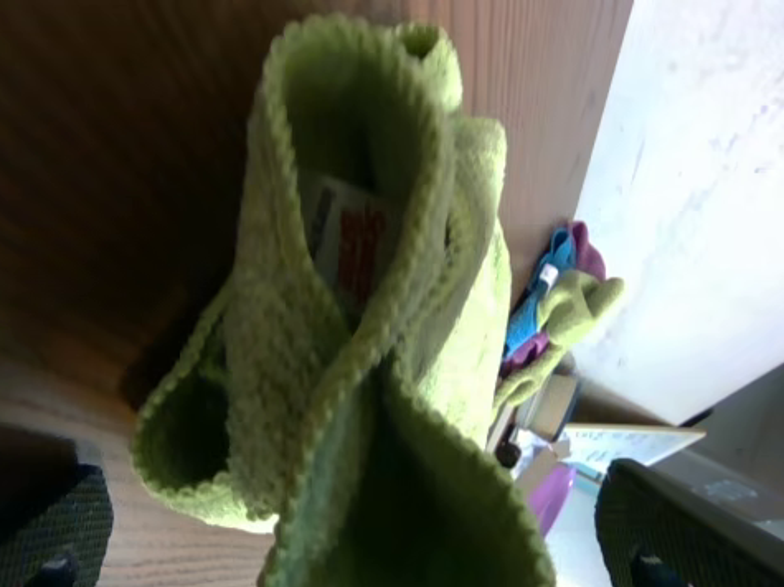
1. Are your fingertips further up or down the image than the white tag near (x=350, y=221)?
Down.
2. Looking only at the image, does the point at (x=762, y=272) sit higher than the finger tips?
Yes.
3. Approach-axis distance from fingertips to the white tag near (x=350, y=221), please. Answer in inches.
0.4 in.
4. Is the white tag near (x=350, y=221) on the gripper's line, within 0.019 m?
No.
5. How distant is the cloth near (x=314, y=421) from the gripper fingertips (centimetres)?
3.7 cm.
